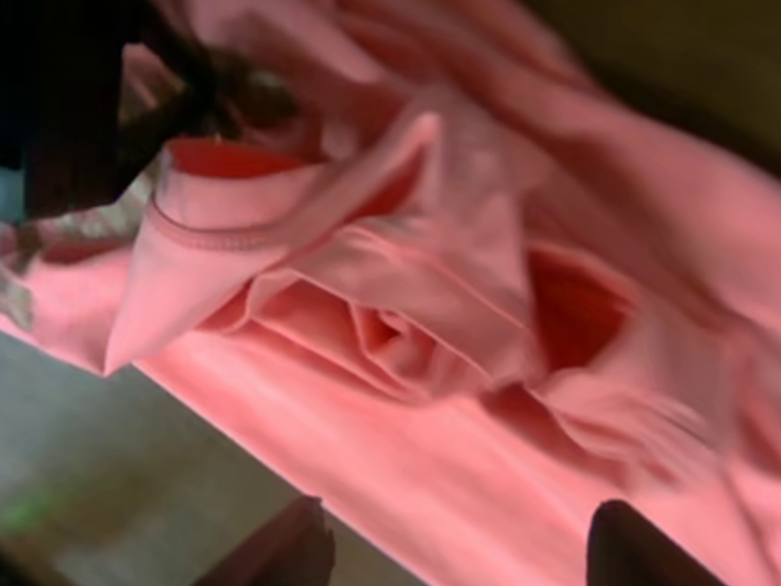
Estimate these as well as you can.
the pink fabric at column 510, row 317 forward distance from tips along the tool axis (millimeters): 85
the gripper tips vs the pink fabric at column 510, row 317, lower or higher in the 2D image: lower
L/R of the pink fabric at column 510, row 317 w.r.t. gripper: right
